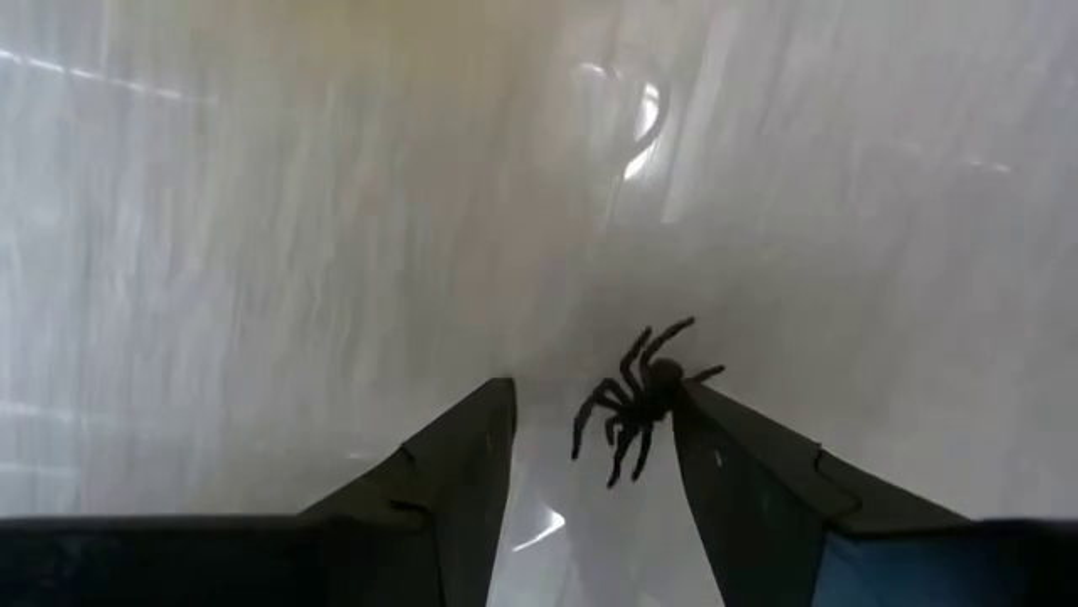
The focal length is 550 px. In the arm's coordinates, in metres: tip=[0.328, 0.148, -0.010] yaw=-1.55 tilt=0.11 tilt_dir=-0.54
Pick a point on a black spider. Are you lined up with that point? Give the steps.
Black spider: pixel (640, 405)
Spot straight below the gripper: (594, 403)
Gap right in the picture ≈ 0.009 m
Gap up in the picture ≈ 0.000 m
Picture right, in the arm's axes = (cos(yaw), sin(yaw)) = (cos(-1.55), sin(-1.55)) = (0.021, -1.000)
Picture up, in the arm's axes = (-sin(yaw), cos(yaw)) = (1.000, 0.021)
Move = gap right × picture right + gap up × picture up = 0.009 × (0.021, -1.000) + 0.000 × (1.000, 0.021) = (0.000, -0.009) m
New position = tip + move = (0.328, 0.148) + (0.000, -0.009) = (0.328, 0.139) m
Distance to move = √(0.000² + (-0.009)²) = 0.009 m
Lined up (within 0.02 m)? 0.009 < 0.02, so yes
